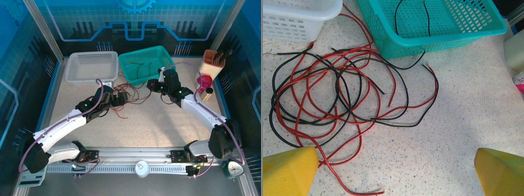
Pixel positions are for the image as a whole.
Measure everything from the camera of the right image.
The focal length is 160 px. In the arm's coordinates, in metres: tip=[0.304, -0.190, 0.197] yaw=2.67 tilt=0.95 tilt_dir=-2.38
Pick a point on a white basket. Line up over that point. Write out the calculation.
White basket: at (296, 24)
Spot straight below the gripper: (347, 161)
Gap right in the picture ≈ -0.103 m
Gap up in the picture ≈ 0.174 m
Picture right, in the arm's axes = (cos(yaw), sin(yaw)) = (cos(2.67), sin(2.67)) = (-0.891, 0.454)
Picture up, in the arm's axes = (-sin(yaw), cos(yaw)) = (-0.454, -0.891)
Move = gap right × picture right + gap up × picture up = -0.103 × (-0.891, 0.454) + 0.174 × (-0.454, -0.891) = (0.013, -0.202) m
Target = tip + move = (0.304, -0.190) + (0.013, -0.202) = (0.317, -0.392) m
Distance to move = √(0.013² + (-0.202)²) = 0.202 m
Lined up to begin with (within 0.02 m)? 0.202 ≥ 0.02, so no
